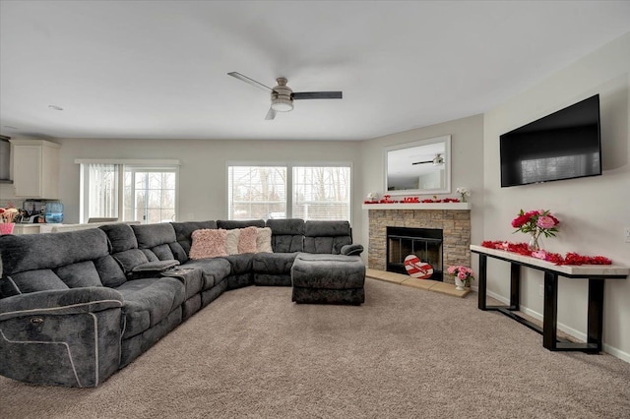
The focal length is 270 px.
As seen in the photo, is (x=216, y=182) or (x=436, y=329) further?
(x=216, y=182)

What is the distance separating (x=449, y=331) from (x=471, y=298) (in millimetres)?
1300

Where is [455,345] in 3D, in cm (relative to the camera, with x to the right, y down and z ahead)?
(121, 118, 231)

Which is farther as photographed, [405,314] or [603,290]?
[405,314]

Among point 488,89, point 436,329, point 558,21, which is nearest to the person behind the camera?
point 558,21

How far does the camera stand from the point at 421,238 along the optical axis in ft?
15.1

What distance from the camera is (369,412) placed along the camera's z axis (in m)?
1.53

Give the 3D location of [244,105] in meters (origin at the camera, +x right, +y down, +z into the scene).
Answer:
(-0.96, -1.42, 3.65)

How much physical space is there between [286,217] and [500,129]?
3836 millimetres

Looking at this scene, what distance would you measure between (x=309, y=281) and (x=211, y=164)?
3478mm

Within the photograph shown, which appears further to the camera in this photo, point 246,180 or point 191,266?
point 246,180

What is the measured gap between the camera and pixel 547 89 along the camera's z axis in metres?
2.87

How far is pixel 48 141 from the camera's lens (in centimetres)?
520

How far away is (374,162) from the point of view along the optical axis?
5270 millimetres

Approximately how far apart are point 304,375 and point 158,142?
528 centimetres

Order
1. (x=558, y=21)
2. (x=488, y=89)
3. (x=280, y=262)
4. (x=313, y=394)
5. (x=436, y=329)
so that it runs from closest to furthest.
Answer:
1. (x=313, y=394)
2. (x=558, y=21)
3. (x=436, y=329)
4. (x=488, y=89)
5. (x=280, y=262)

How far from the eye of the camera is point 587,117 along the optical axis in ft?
7.39

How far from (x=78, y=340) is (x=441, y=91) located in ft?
13.4

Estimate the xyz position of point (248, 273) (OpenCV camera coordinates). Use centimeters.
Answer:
(-103, 100, 414)

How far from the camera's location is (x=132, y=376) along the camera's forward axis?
1863 millimetres

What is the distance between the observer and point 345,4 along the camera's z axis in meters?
1.85

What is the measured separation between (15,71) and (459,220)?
571 centimetres

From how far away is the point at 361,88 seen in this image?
312 cm
